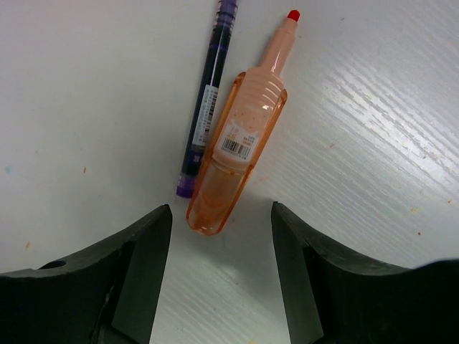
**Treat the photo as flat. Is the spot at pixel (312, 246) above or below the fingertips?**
below

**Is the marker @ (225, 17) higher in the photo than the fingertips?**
yes

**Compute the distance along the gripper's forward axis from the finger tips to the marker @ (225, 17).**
0.060 m

